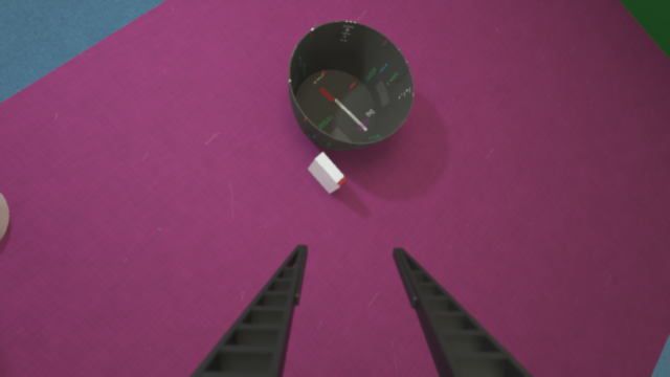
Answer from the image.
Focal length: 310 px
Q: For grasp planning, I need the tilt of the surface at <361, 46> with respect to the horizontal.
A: 80°
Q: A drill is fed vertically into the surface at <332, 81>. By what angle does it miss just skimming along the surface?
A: 90°
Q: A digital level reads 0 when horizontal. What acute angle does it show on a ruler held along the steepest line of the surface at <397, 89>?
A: 80°
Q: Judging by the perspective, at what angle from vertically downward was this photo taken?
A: 17°
